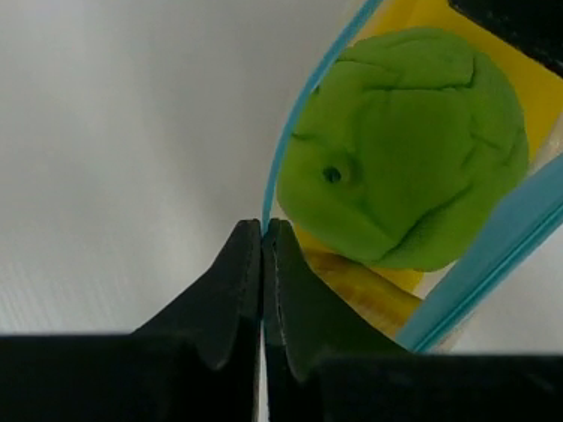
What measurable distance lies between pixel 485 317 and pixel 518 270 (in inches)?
1.14

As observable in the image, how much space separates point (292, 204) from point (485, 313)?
183 millimetres

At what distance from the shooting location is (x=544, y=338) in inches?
11.85

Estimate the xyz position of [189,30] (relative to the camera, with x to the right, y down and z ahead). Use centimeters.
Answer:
(-4.5, -8.9, 28.1)

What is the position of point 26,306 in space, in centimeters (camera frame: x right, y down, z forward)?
(-12.4, 4.6, 28.4)

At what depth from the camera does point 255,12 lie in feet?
0.926

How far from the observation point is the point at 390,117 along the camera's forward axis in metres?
0.140

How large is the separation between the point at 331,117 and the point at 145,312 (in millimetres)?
178

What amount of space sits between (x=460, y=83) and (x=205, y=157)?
0.544 ft

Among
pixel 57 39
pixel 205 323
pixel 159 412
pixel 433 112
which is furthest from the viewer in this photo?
pixel 57 39

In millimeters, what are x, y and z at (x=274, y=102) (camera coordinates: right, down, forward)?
(-3, -54, 285)

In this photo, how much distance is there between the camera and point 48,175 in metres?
0.281

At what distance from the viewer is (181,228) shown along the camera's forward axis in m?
0.286

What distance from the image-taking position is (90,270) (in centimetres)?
28.5

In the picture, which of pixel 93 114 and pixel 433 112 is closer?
pixel 433 112

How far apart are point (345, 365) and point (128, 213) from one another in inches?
10.32

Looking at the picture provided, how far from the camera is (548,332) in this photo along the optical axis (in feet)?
0.988

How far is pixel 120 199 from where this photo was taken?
0.931ft

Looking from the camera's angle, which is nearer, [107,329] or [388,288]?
[388,288]

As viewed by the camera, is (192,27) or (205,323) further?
(192,27)

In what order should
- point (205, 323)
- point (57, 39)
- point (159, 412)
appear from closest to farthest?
point (159, 412), point (205, 323), point (57, 39)

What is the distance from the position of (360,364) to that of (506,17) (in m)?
0.081

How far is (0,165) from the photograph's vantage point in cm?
27.9
